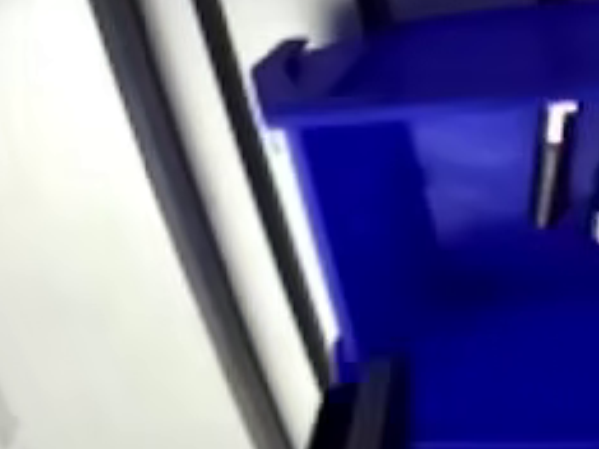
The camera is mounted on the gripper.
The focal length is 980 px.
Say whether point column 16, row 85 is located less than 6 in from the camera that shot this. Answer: no
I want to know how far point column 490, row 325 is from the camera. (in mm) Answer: 282 mm from the camera.
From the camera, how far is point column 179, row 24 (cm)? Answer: It's 29.1 cm away.
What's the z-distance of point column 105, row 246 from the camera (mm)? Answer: 324 mm from the camera.
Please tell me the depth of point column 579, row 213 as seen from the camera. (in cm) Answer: The camera is 26.9 cm from point column 579, row 213.
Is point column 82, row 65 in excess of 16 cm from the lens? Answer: yes
